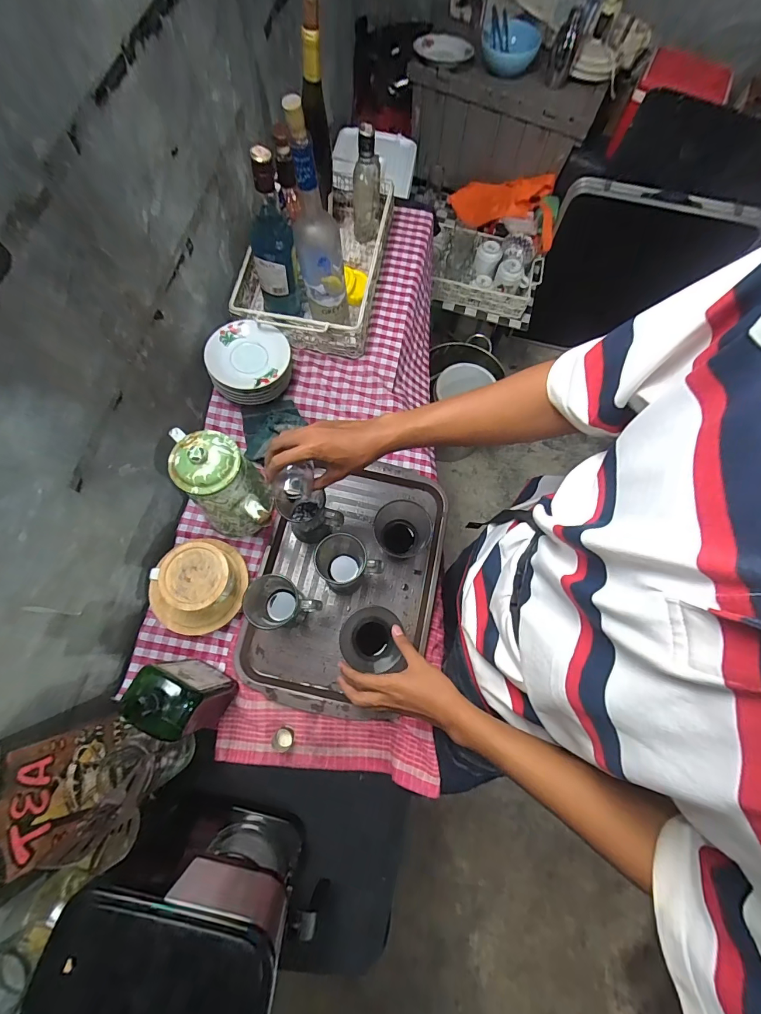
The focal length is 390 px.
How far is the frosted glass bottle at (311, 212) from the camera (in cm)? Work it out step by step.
Edge pixels: (297, 94), (329, 322)
Actual size ≈ 36.4 cm
Size in the image = √((329 − 297)² + (322 − 94)²) = 230 px
Depth = focal length × actual size / size in the image = 390 × 36.4 / 230 = 61.7 cm
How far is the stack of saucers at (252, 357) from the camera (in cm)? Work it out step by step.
Edge pixels: (203, 362), (291, 362)
Actual size ≈ 16.6 cm
Size in the image = 291 − 203 = 88 px
Depth = focal length × actual size / size in the image = 390 × 16.6 / 88 = 73.6 cm
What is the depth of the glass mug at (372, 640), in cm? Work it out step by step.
Edge pixels: (372, 606), (372, 674)
Actual size ≈ 10.7 cm
Size in the image = 674 − 606 = 68 px
Depth = focal length × actual size / size in the image = 390 × 10.7 / 68 = 61.4 cm
